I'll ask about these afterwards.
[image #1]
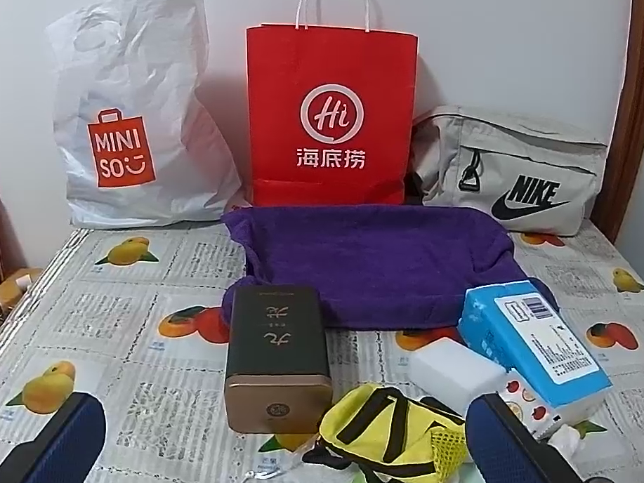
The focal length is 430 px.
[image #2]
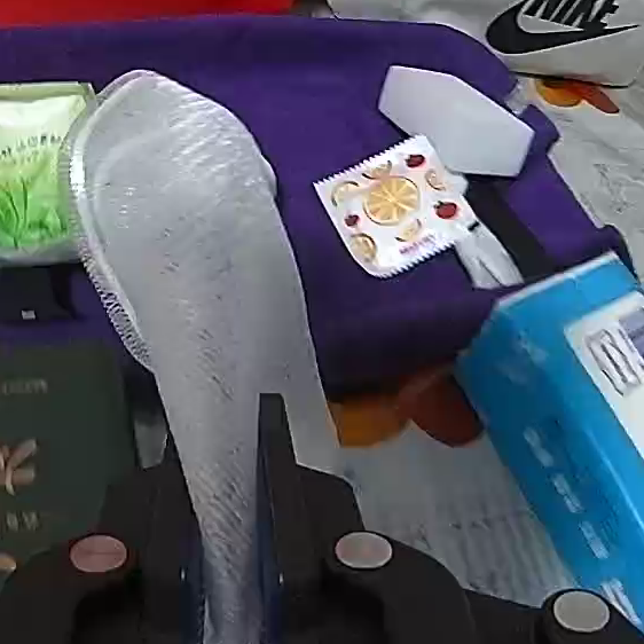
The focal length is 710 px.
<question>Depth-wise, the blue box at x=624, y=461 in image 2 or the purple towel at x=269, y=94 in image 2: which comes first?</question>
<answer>It looks like the blue box is nearer.</answer>
